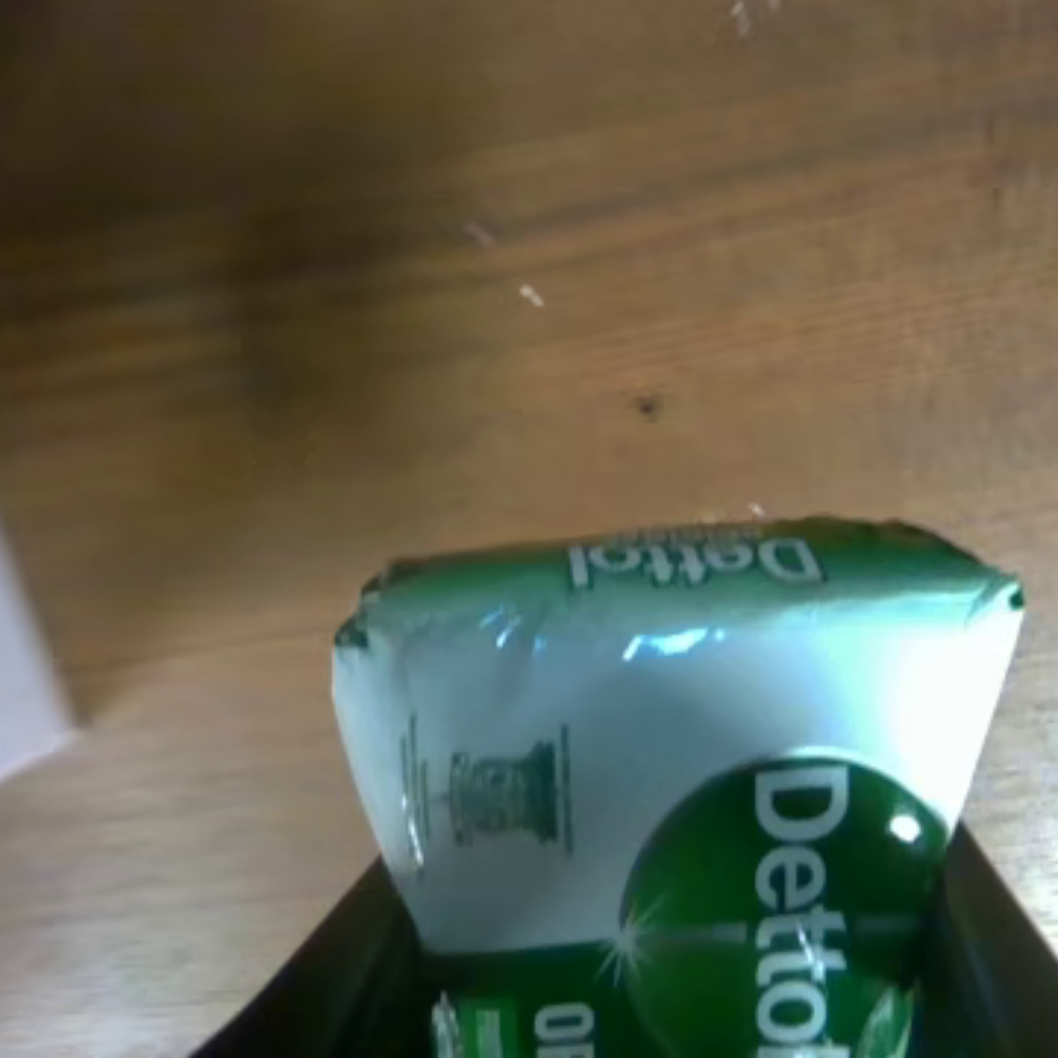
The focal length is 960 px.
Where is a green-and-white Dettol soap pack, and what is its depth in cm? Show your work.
Pixel: (665, 715)
Opposite edges: (360, 789), (965, 789)
Apparent size = 965 - 360 = 605 px
Physical size ≈ 4.5 cm
Distance from the camera = focal length * physical size / apparent size = 960 * 4.5 / 605 = 7.1 cm
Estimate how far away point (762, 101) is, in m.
0.207
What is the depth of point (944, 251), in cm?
20.7
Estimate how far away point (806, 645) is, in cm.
6.6
